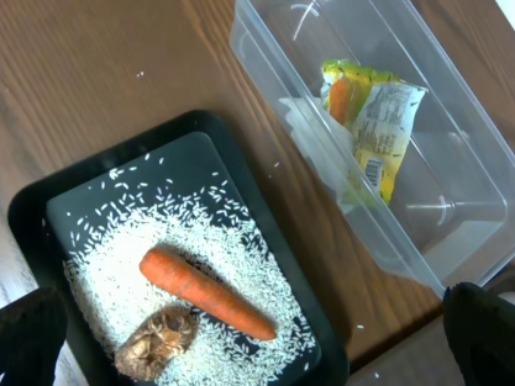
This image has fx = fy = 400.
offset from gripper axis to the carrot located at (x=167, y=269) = 7.3 cm left; 15.2 cm down.
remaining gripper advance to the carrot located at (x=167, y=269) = 18.9 cm.
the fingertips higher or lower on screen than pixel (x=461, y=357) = Higher.
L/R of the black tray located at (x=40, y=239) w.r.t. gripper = Left.
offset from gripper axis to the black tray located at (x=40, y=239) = 18.1 cm left; 13.2 cm down.
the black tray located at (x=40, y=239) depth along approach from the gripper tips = 20.1 cm.
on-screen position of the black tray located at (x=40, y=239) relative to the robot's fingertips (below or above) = Above.
